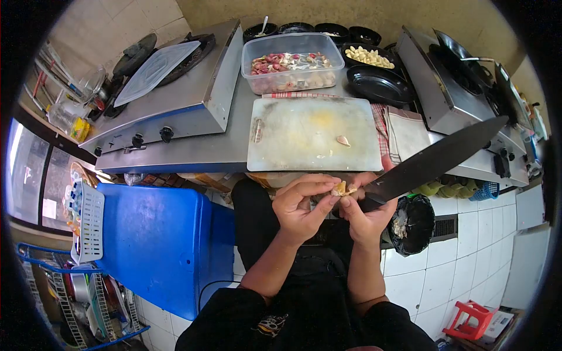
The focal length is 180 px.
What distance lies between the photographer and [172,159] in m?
0.520

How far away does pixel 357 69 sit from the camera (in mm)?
462

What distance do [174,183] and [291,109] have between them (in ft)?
2.418

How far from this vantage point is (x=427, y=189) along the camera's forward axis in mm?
835

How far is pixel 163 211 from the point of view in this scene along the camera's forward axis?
0.588 metres

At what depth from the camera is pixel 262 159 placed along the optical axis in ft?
1.478

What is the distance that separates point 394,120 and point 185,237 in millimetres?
781

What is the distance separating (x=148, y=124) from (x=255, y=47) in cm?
46.2

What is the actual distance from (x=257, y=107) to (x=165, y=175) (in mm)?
589

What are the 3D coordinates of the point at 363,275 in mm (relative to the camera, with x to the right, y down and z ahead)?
(162, 184, 287)

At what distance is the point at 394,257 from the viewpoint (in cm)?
92.6

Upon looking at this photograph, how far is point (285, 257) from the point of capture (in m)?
0.306

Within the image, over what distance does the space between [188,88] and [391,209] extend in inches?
20.66

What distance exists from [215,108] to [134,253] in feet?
2.294

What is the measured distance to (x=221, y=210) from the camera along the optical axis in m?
0.791

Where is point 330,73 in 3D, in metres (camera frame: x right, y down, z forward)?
(0.154, -0.331, 0.461)

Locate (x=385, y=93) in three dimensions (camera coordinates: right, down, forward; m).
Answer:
(0.339, -0.285, 0.456)

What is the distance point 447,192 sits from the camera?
79.9cm
